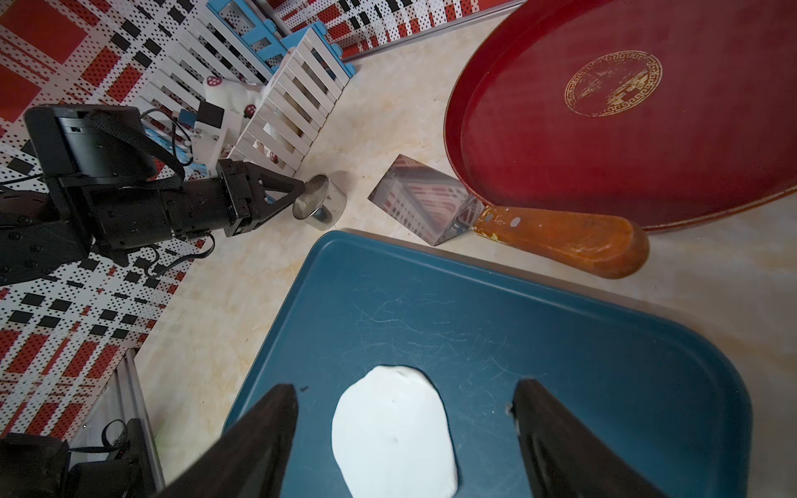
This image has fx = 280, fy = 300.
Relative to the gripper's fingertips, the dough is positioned 1 centimetre left, 13 centimetres down and 7 centimetres forward.
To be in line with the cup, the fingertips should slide 11 centimetres left.
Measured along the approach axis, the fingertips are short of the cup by 29 centimetres.
